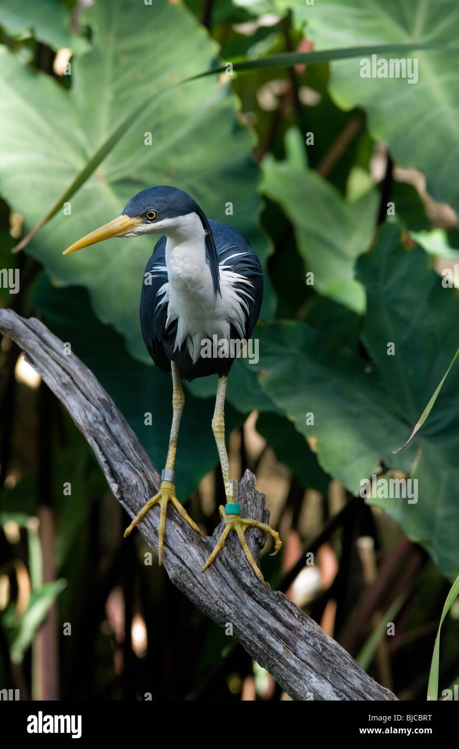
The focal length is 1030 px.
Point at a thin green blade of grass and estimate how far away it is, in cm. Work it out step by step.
Position in the image: (222, 68)
Opposite edges: (12, 251), (444, 47)
Span in pixels = √((444 - 12)² + (251 - 47)²) = 478 px
Real span ≈ 45.0 cm
Distance from the camera = focal length · real span / span in pixels = 1030 · 45.0 / 478 = 97.0 cm
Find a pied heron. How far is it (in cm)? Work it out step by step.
Position in the image: (190, 318)
Opposite edges: (175, 189), (213, 558)
Span in pixels = √((213 - 175)² + (558 - 189)²) = 371 px
Real span ≈ 33.6 cm
Distance from the camera = focal length · real span / span in pixels = 1030 · 33.6 / 371 = 93.3 cm
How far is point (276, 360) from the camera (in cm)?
143.8
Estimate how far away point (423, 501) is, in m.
1.412
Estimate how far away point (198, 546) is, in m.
1.045
